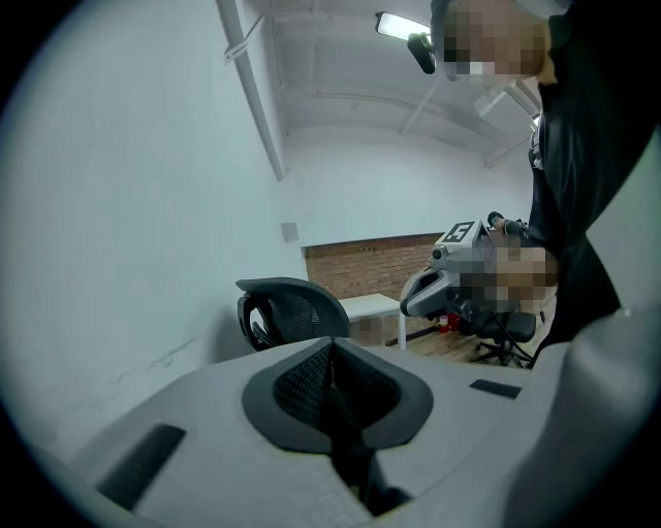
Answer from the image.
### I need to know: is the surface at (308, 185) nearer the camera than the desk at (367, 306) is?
no

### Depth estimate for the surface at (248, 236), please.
I'd estimate 68.4 cm.

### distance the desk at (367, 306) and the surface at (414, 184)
Best guess: 186.6 cm.

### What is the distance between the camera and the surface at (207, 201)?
It's about 37.3 cm away.

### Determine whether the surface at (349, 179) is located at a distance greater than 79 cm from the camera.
yes

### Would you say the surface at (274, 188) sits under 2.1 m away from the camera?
yes

